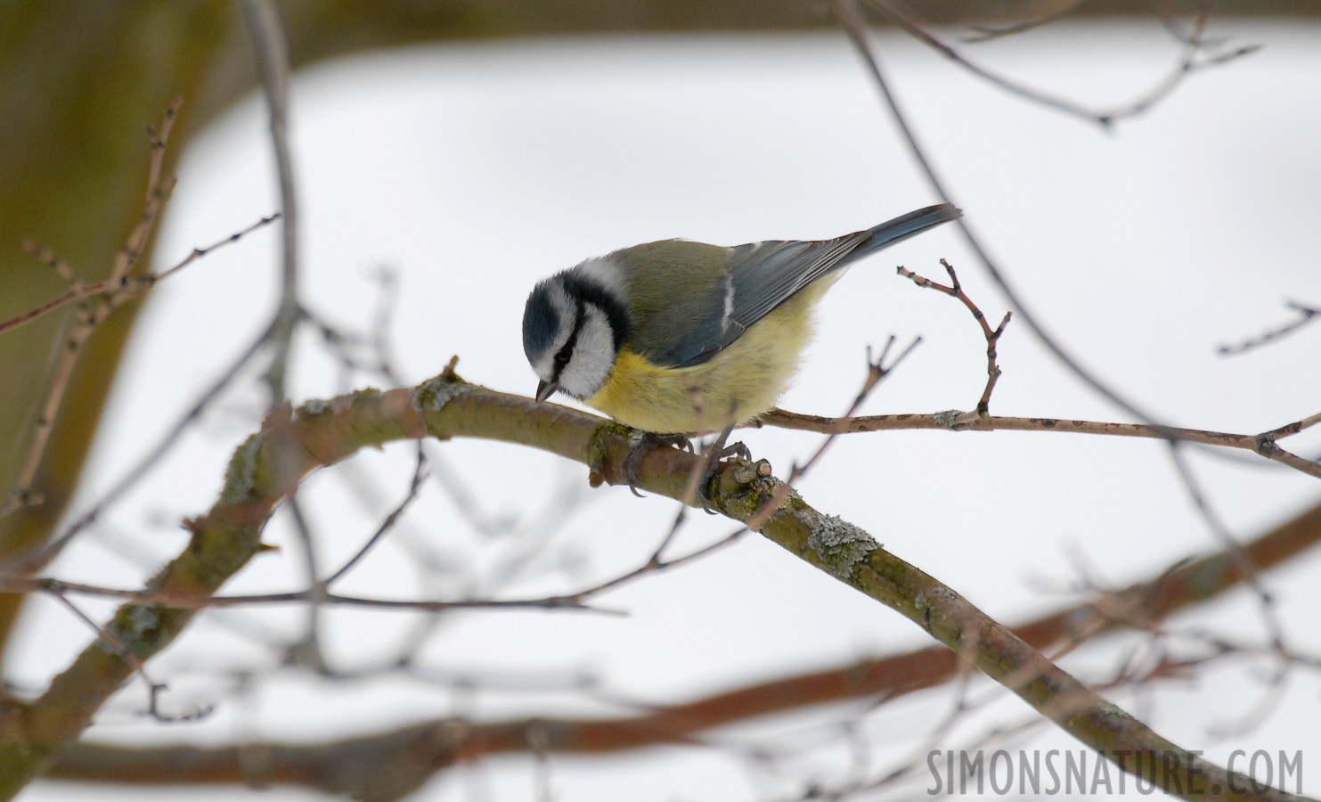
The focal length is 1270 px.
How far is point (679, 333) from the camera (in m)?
0.310
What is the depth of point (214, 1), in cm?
37.0
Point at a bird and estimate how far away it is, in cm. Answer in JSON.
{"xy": [689, 323], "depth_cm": 31.4}
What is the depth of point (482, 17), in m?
0.433
